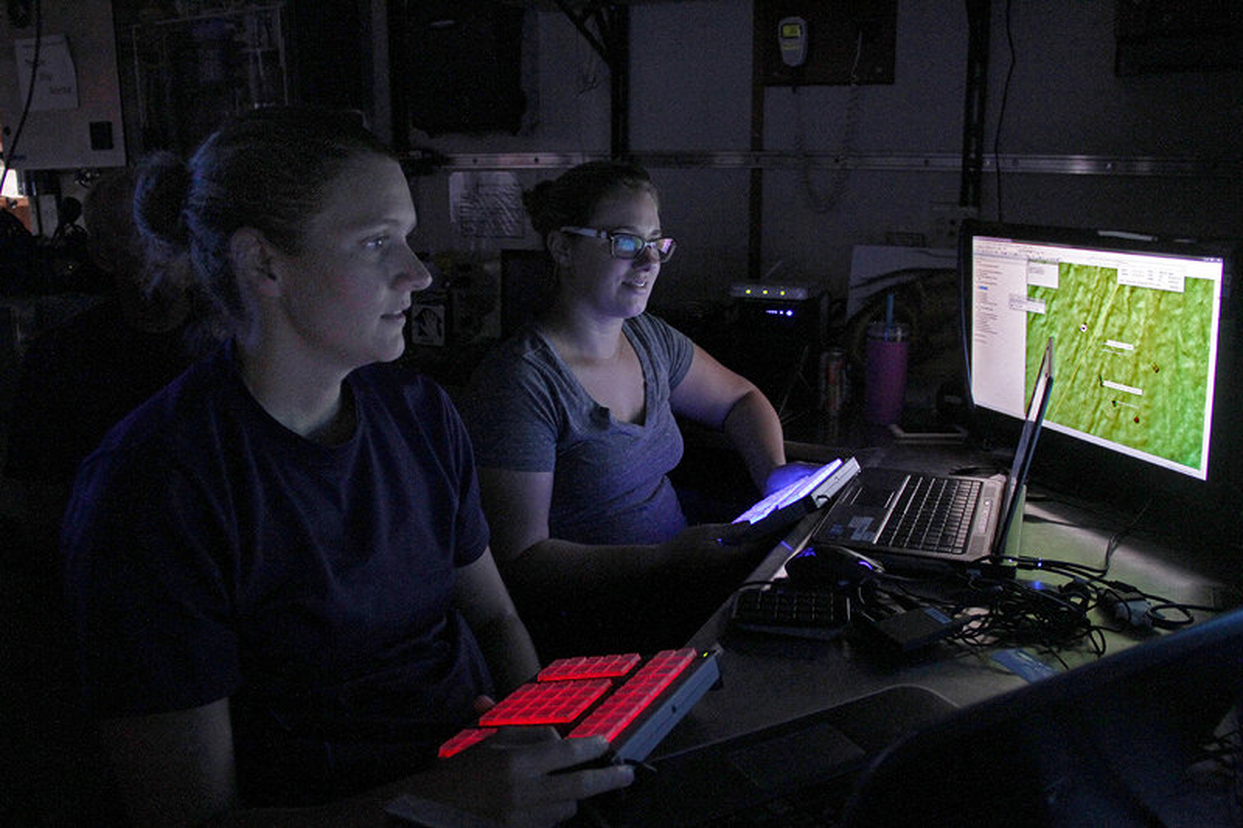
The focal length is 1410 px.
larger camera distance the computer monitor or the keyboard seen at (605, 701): the computer monitor
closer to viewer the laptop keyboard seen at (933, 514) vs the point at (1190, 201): the laptop keyboard seen at (933, 514)
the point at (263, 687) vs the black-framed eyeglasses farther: the black-framed eyeglasses
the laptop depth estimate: 199 cm
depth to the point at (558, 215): 228 cm
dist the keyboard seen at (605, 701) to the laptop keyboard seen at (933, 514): 73 cm
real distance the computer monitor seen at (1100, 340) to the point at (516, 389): 85 cm
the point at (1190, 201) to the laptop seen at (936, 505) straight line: 94 cm
